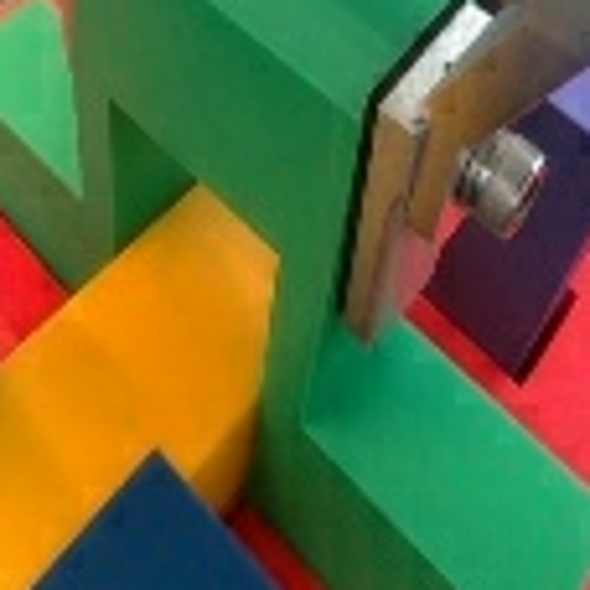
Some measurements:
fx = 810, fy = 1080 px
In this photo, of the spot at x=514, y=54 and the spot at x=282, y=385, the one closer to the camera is the spot at x=514, y=54.
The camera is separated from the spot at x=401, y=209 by 0.114 m.
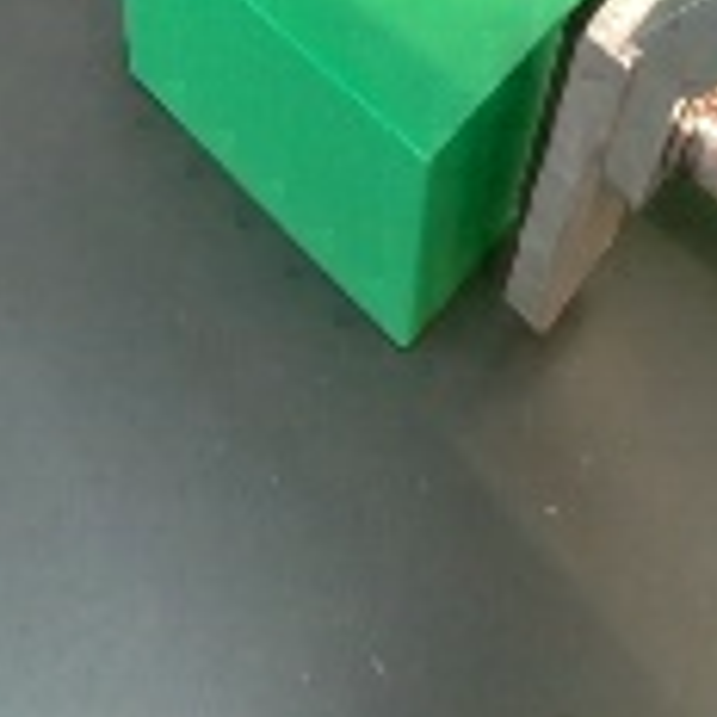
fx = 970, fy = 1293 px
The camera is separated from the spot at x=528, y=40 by 0.125 m.
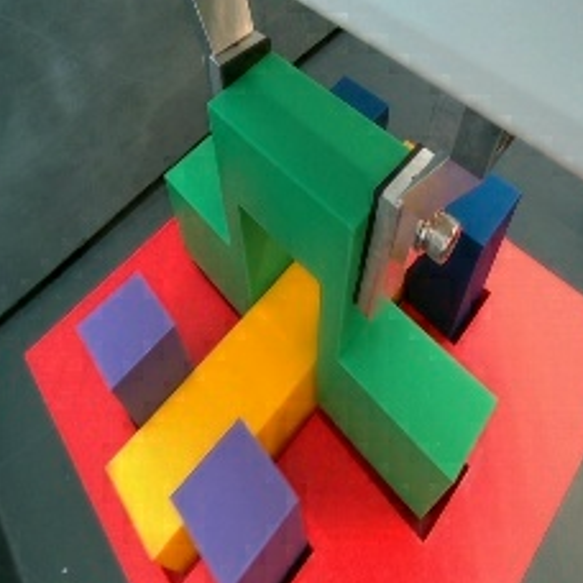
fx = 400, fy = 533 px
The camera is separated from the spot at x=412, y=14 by 0.067 m.
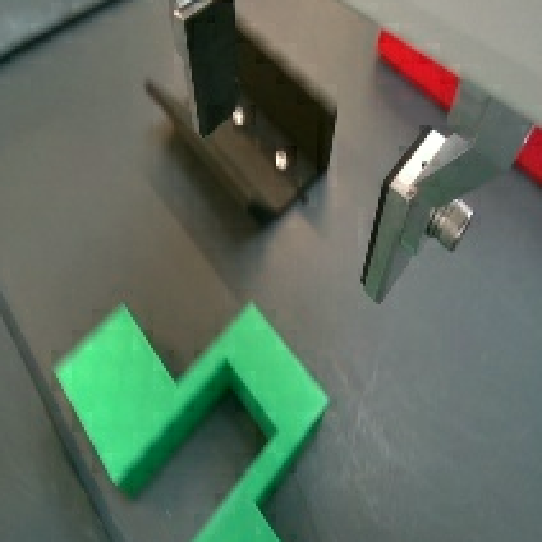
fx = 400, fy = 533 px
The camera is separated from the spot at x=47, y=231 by 0.288 m.
